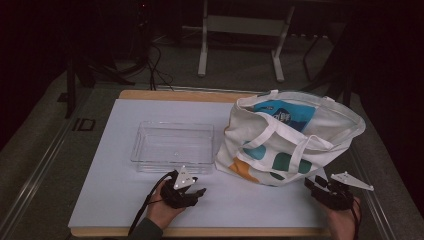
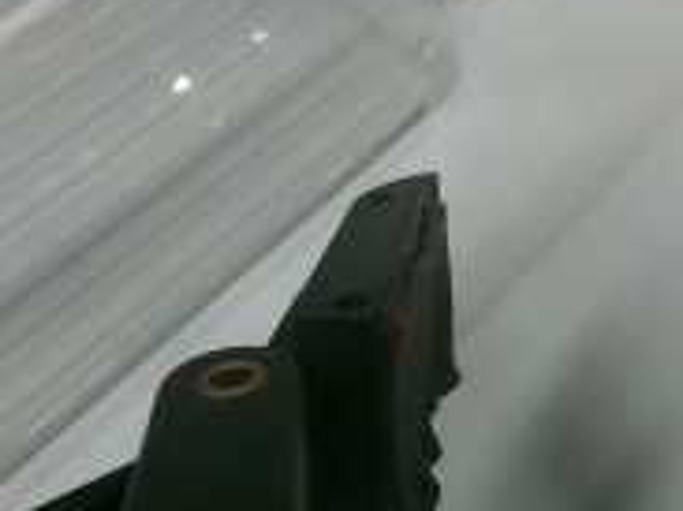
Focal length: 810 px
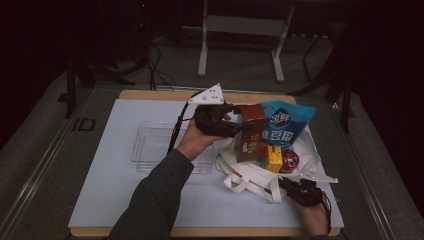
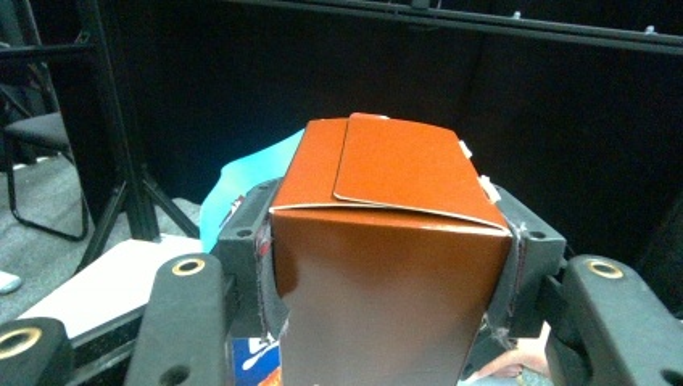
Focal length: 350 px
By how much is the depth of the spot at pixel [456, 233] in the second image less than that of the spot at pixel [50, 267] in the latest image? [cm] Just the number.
116.6
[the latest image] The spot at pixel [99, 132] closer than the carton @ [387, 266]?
no
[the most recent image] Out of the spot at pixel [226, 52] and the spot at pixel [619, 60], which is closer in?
spot at pixel [619, 60]
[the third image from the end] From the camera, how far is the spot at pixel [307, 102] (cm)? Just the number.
17.1
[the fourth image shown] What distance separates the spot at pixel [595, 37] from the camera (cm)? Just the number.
87.3
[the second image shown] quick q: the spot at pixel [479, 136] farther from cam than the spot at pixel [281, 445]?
yes
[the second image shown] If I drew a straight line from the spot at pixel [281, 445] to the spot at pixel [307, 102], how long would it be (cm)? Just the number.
11.3
